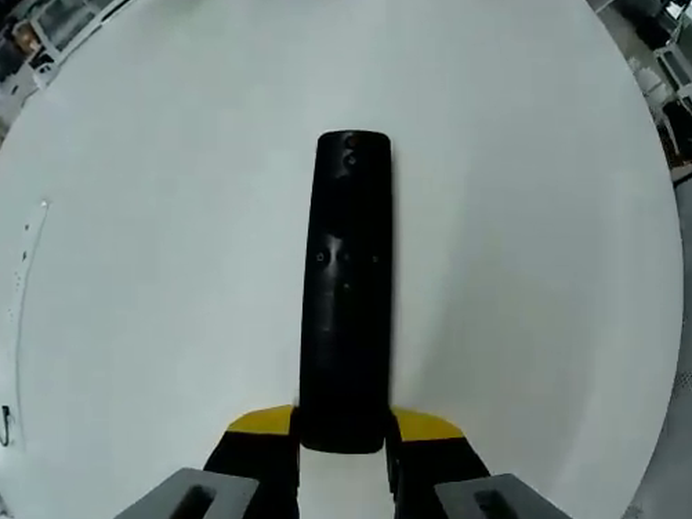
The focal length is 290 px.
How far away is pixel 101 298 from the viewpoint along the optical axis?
0.143 m

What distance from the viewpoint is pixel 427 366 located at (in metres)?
0.124

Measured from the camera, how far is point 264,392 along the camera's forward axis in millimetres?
126

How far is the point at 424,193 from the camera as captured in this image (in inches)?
5.61

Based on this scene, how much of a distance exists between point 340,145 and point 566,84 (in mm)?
213

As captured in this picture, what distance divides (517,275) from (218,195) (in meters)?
0.165

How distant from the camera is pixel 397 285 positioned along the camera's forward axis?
0.437 feet

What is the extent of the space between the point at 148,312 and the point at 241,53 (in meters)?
0.203

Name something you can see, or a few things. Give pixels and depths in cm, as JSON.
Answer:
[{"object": "black remote control", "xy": [346, 287], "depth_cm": 11.4}, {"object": "white counter", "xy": [141, 211], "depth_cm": 15.3}]

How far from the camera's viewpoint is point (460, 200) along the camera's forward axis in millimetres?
140

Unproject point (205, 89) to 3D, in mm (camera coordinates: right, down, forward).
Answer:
(-106, -128, 173)

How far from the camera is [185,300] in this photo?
5.45 inches

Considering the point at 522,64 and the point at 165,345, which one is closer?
the point at 165,345

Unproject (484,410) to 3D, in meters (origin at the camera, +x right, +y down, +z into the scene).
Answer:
(0.067, 0.073, 0.116)

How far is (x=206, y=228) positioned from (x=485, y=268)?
14.7cm

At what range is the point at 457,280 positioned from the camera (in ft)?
0.432

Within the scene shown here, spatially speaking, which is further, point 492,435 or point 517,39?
point 517,39

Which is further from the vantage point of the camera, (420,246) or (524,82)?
(524,82)
